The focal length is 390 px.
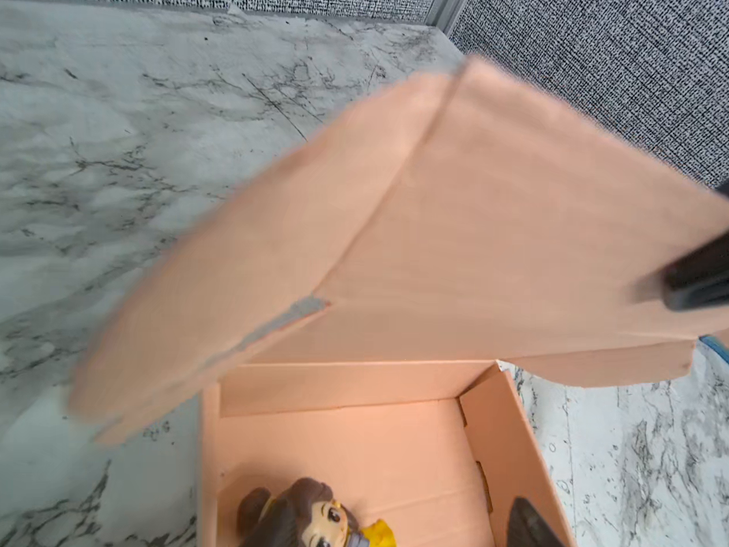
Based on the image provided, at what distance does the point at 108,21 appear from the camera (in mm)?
309

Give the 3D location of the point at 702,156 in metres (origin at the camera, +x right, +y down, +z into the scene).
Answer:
(0.454, -0.147, 0.492)

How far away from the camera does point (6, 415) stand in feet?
0.503

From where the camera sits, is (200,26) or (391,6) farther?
(391,6)

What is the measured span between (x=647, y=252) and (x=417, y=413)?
17.7 cm

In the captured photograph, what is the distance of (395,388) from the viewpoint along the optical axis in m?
0.202

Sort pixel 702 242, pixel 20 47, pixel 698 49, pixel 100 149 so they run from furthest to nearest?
1. pixel 698 49
2. pixel 20 47
3. pixel 100 149
4. pixel 702 242

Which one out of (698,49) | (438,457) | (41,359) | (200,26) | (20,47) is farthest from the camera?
(698,49)

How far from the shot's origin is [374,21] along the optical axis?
53.3cm

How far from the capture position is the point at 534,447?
182mm

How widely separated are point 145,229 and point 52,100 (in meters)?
0.099

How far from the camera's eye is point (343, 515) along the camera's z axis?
156 mm

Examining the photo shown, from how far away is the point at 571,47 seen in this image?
0.553 meters

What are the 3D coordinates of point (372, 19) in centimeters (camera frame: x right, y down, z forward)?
(1.4, -32.0, 54.5)

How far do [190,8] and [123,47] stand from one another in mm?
114

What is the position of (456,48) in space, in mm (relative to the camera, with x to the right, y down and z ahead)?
(143, -316, 596)

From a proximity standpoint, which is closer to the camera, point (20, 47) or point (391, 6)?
point (20, 47)

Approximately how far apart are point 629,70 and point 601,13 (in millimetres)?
81

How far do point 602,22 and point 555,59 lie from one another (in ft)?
0.221

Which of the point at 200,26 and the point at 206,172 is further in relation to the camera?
the point at 200,26

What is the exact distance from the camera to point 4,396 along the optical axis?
0.157m

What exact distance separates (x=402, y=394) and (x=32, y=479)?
0.155 m

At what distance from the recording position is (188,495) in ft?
0.516
